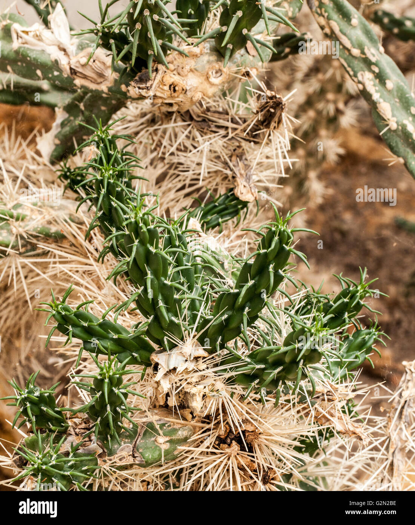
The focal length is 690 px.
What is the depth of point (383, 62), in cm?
51.5
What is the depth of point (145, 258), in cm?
37.3
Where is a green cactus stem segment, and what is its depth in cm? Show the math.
Pixel: (98, 332)
Edges: (41, 303), (149, 359)
Span in pixels = √((149 − 41)² + (359 − 303)²) = 122 px
True span ≈ 7.0 cm
Distance = focal length × true span ÷ span in pixels = 690 × 7.0 ÷ 122 = 39.6 cm
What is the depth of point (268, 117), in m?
0.517
